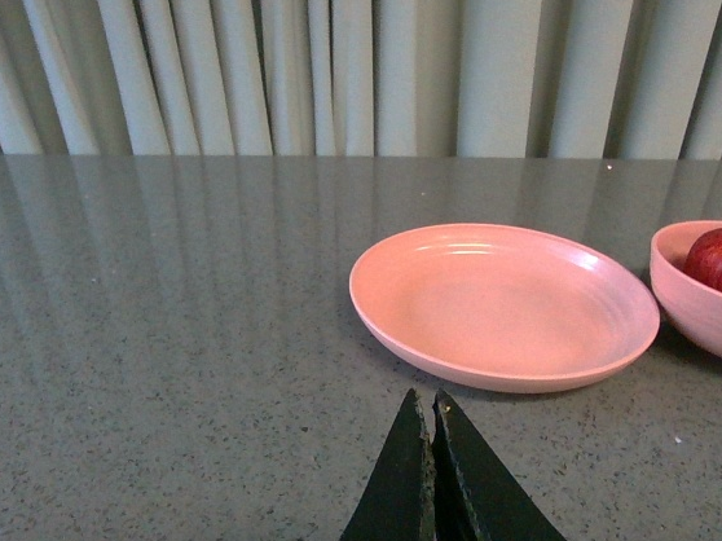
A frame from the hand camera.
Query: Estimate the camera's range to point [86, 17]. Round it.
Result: 67 centimeters
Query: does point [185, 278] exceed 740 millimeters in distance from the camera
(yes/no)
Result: no
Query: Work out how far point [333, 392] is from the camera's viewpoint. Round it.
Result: 28 centimeters
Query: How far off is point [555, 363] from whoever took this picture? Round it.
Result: 30 centimeters
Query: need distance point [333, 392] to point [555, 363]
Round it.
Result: 13 centimeters
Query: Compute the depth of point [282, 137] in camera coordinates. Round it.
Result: 72 centimeters
